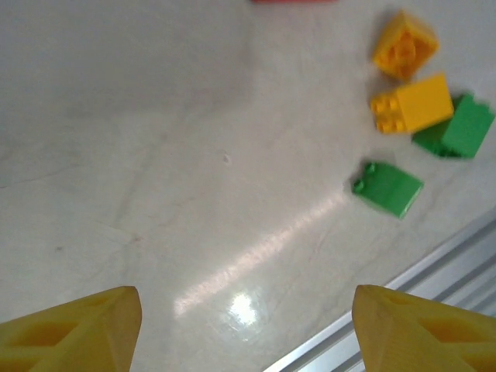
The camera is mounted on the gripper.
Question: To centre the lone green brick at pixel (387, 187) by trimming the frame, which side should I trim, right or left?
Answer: left

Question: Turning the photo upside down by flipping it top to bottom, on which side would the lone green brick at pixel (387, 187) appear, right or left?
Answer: right

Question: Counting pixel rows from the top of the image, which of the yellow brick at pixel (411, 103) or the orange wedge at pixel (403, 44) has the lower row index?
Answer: the orange wedge

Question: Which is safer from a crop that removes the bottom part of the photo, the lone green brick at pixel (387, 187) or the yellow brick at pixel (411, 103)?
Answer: the yellow brick

